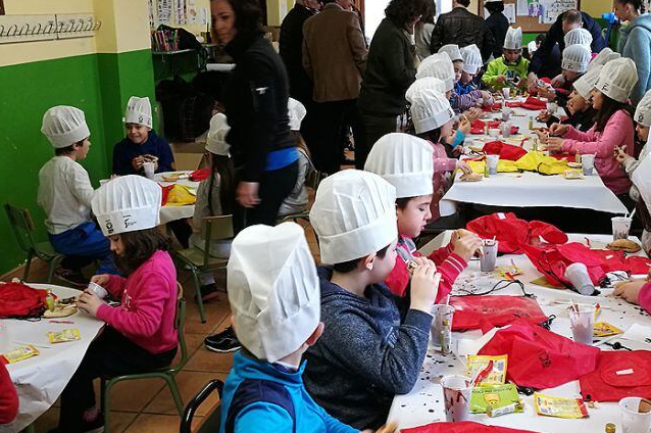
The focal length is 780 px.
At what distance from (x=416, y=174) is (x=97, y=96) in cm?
447

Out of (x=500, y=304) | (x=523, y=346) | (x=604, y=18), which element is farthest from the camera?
(x=604, y=18)

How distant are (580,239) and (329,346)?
180cm

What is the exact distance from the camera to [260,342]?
1632mm

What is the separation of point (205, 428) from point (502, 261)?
5.49 ft

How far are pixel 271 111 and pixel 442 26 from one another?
6.38 metres

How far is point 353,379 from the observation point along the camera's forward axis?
7.10 feet

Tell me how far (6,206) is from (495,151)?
3095mm

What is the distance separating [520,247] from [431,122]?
1.69 m

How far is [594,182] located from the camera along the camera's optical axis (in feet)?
14.5

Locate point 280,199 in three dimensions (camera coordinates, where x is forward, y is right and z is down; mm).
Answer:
(3979, -229, -85)

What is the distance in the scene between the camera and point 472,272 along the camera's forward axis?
3.10 meters

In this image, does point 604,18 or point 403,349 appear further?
point 604,18

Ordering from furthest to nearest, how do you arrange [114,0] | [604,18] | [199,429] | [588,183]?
[604,18], [114,0], [588,183], [199,429]

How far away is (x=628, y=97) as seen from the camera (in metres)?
5.15

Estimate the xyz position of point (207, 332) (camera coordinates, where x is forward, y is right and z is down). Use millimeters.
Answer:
(4668, -702, 693)

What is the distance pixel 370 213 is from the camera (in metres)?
2.24

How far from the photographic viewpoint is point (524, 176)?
4612 millimetres

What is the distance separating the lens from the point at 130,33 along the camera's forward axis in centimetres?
699

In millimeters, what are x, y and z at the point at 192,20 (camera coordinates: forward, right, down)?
(8833, -1484, -2186)

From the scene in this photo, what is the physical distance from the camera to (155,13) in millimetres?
8039

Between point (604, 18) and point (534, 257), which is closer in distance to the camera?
point (534, 257)

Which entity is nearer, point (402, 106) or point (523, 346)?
point (523, 346)
